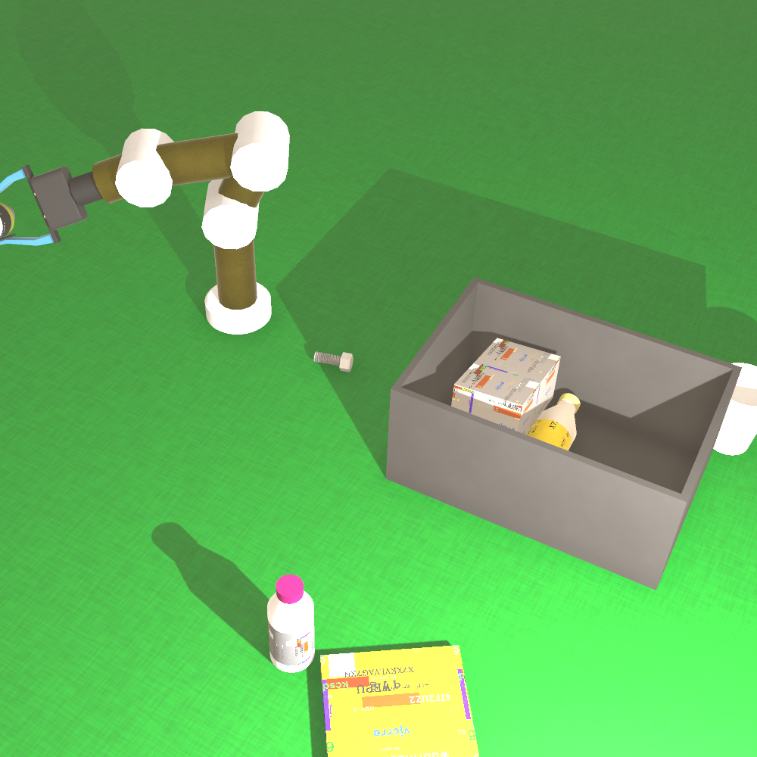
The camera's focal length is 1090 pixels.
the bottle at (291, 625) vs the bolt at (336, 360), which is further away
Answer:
bolt
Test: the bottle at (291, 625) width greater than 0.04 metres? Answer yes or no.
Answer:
yes
